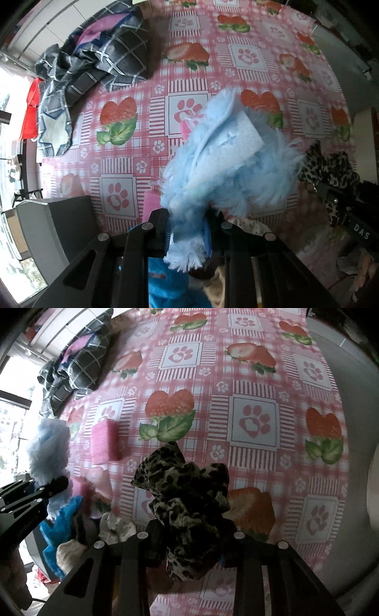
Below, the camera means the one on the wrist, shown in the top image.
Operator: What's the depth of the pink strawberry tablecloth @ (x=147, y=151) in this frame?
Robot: Approximately 21.6 centimeters.
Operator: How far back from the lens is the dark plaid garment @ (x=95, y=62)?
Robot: Looks like 18.8 centimeters.
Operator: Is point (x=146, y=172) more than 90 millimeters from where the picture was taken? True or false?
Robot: True
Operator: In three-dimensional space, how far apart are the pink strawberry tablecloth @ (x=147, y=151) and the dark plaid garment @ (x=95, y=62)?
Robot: ~21.2 centimeters
